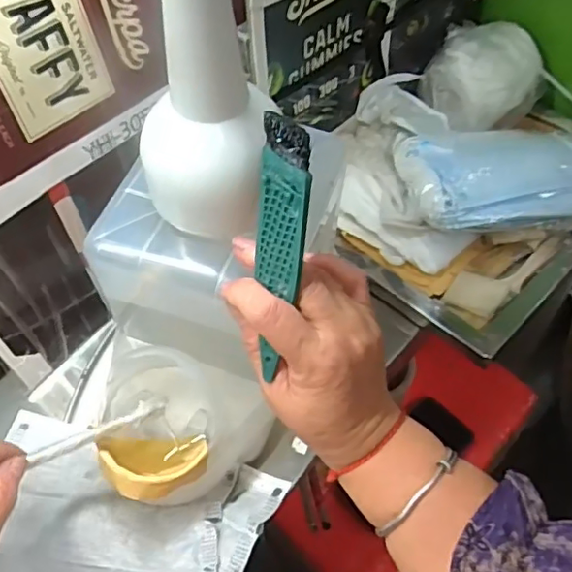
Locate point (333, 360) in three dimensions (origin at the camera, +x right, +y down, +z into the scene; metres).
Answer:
(0.025, 0.039, 0.302)

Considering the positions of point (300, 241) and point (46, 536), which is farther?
point (46, 536)

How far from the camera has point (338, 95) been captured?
56.0 centimetres

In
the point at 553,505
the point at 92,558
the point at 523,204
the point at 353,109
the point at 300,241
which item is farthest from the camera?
the point at 553,505

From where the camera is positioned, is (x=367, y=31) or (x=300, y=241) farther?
(x=367, y=31)

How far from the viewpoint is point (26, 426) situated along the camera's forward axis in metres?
0.442

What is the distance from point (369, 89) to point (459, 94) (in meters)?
0.098

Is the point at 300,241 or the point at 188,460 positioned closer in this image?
the point at 300,241

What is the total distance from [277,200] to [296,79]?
243 mm

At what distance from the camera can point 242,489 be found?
0.431m

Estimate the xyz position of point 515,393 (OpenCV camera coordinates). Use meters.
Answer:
(0.279, 0.131, 0.708)

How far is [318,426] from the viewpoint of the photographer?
0.315m

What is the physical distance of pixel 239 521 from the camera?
1.331 ft

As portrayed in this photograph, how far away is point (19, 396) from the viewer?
50.0 cm

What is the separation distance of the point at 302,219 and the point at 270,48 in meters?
0.220

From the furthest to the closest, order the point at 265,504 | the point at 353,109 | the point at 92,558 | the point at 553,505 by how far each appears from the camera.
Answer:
the point at 553,505 > the point at 353,109 > the point at 265,504 > the point at 92,558

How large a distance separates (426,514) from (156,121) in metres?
0.264

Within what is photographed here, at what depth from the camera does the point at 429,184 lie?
19.83 inches

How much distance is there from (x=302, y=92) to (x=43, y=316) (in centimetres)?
29.5

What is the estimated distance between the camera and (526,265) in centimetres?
54.9

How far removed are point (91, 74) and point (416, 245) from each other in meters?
0.311

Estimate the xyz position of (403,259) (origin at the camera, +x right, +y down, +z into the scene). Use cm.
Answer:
(11.1, -2.5, 54.7)

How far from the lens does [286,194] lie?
0.969ft
